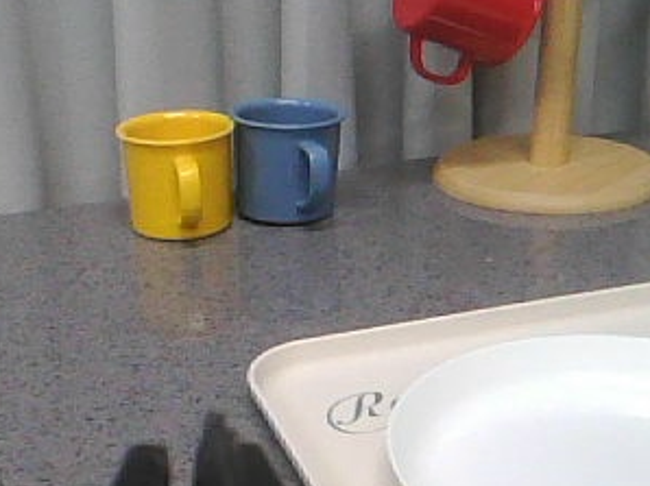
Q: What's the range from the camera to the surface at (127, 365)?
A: The surface at (127, 365) sits about 52 cm away.
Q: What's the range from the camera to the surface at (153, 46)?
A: The surface at (153, 46) sits about 74 cm away.
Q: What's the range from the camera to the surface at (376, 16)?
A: The surface at (376, 16) sits about 80 cm away.
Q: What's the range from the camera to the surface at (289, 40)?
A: The surface at (289, 40) sits about 77 cm away.
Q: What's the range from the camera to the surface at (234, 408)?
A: The surface at (234, 408) sits about 48 cm away.
